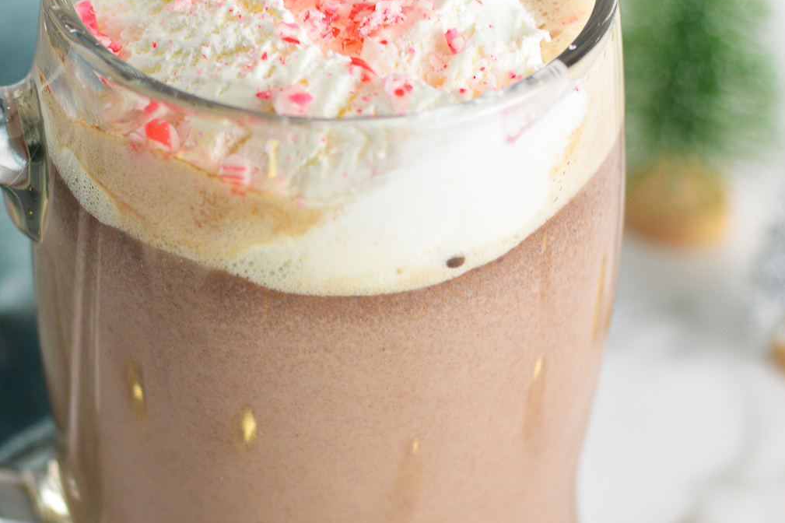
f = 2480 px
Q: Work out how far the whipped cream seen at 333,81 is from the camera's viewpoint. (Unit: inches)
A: The depth is 12.6 in.
